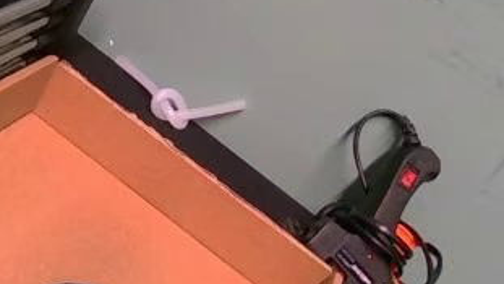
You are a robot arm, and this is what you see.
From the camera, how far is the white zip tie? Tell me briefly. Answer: Approximately 44.0 cm.
